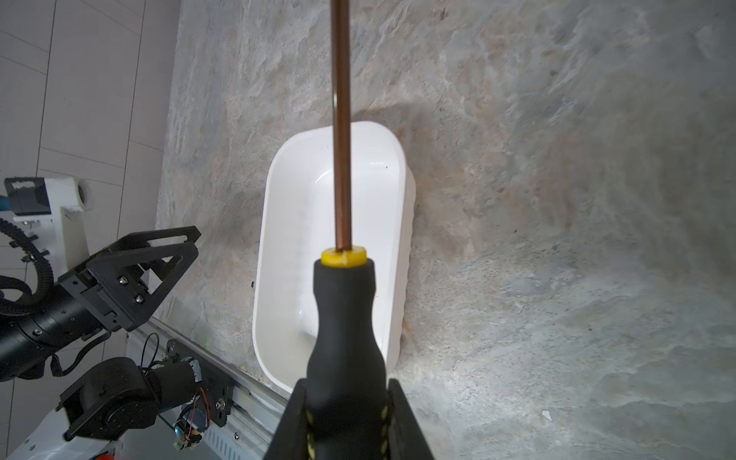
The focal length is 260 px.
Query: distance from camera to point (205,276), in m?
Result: I'd say 0.486 metres.
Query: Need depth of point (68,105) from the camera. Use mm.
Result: Roughly 502 millimetres.
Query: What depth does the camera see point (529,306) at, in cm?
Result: Looks like 21.0 centimetres.
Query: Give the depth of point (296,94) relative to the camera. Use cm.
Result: The camera is 39.0 centimetres from point (296,94).
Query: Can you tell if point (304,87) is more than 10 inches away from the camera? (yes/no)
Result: yes
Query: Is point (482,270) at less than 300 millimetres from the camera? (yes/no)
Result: yes
